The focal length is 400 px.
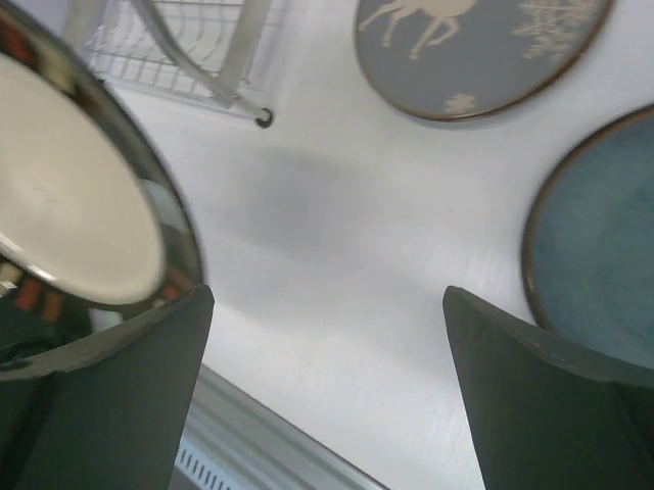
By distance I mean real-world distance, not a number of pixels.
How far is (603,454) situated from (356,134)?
38.8 cm

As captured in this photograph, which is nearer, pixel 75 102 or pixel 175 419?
pixel 175 419

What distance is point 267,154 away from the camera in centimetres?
47.4

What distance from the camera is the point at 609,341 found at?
27.7 centimetres

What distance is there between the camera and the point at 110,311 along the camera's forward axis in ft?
0.837

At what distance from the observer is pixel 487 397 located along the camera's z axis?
0.357 ft

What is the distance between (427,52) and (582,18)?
12.0 cm

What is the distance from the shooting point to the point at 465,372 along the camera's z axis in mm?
126

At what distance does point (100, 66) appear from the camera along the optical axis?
65.5 centimetres

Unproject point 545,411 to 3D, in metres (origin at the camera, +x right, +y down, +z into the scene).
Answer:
(0.044, 0.032, 0.079)

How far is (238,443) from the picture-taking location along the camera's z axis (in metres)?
0.450

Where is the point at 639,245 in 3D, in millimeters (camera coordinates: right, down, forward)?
(221, -4, 280)

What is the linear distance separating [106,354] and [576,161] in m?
0.319

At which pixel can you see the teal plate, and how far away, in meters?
(599,255), 0.289 meters

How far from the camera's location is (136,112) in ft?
2.003

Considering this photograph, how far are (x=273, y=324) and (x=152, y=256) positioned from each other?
0.254 m

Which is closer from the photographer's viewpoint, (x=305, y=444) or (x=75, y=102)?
(x=75, y=102)

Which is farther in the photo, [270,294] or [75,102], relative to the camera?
[270,294]
